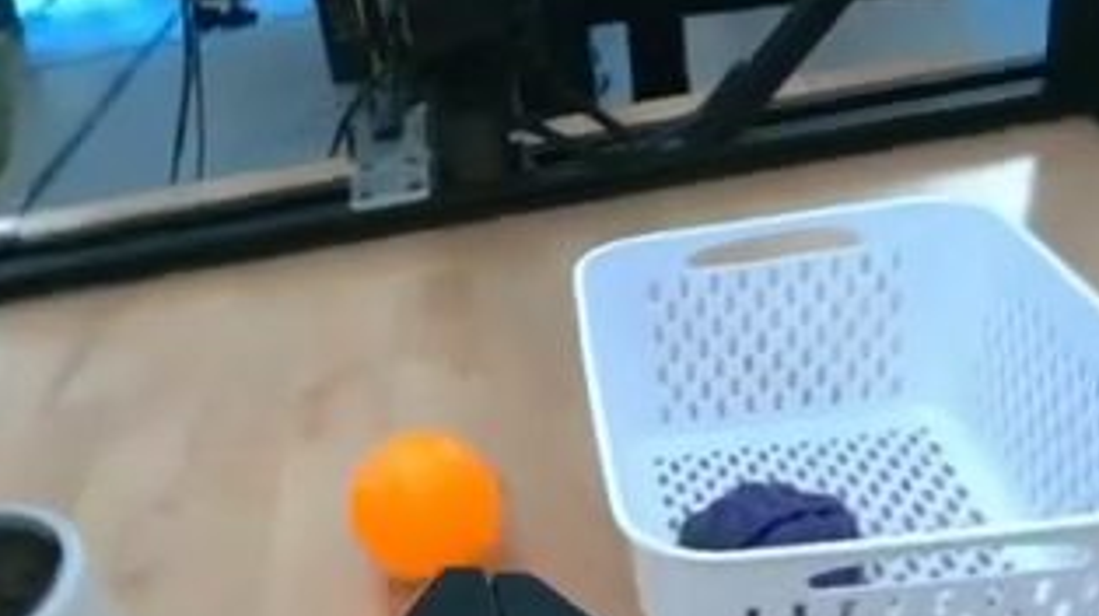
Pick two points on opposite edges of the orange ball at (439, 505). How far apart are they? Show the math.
Actual size ~ 5.3 cm
Opposite edges: (351, 505), (502, 505)
Apparent size = 502 - 351 = 151 px
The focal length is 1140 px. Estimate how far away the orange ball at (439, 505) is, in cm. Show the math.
Distance from the camera = focal length * actual size / apparent size = 1140 * 5.3 / 151 = 40.0 cm
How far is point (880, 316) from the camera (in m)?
0.422
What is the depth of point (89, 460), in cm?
53.3
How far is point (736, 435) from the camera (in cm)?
44.3
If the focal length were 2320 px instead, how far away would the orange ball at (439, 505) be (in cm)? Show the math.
Distance from the camera = focal length * actual size / apparent size = 2320 * 5.3 / 151 = 81.4 cm
